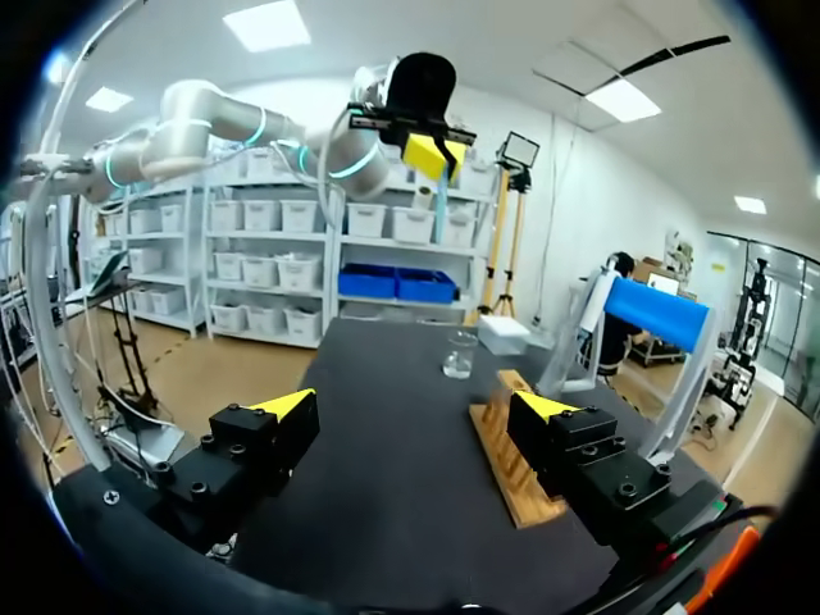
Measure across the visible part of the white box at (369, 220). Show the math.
Physical size ~ 25.2 cm
Endpoints: (349, 219), (384, 221)
Size in the image = sqrt((384 - 349)**2 + (221 - 219)**2) = 35 px
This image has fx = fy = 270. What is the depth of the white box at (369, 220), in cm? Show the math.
Depth = focal length * physical size / size in the image = 270 * 25.2 / 35 = 194.4 cm
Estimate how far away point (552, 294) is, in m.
2.69
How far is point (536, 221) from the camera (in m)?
2.47
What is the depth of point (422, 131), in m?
0.22
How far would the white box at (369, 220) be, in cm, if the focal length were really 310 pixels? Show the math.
Depth = focal length * physical size / size in the image = 310 * 25.2 / 35 = 223.2 cm
